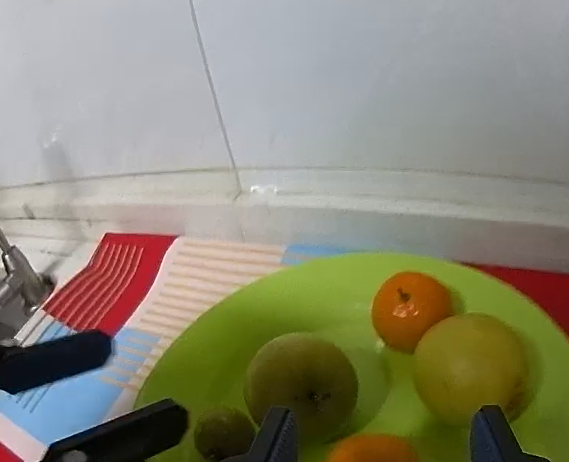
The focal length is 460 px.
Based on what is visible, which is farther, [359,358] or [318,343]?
[359,358]

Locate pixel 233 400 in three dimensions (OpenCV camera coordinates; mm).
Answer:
(-28, 84, 224)

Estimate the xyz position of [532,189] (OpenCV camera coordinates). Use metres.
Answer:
(0.135, -0.026, 0.229)

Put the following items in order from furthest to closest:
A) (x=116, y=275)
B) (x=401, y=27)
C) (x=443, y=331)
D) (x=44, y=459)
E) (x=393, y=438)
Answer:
(x=116, y=275) > (x=401, y=27) > (x=443, y=331) > (x=393, y=438) > (x=44, y=459)

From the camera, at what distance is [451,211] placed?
0.252 meters

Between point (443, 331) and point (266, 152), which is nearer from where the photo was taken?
point (443, 331)

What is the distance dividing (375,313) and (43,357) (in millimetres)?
155

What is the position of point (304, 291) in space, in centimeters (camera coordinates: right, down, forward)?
(1.1, 3.5, 26.2)

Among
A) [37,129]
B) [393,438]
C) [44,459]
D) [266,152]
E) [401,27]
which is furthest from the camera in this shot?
[37,129]

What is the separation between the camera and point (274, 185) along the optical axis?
0.316m

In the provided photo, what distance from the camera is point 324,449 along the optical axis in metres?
0.189

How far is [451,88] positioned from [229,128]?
14.7cm

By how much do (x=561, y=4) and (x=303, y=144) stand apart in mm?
172

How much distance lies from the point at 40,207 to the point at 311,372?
412mm

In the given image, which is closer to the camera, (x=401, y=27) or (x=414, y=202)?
(x=401, y=27)

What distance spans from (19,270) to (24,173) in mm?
140

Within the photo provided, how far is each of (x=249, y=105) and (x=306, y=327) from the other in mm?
143

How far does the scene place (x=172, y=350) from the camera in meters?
0.245

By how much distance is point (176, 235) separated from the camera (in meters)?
0.366

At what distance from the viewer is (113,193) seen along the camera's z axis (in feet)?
1.304

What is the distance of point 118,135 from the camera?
1.182 ft

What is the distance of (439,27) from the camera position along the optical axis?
207mm

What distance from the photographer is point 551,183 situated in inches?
8.78
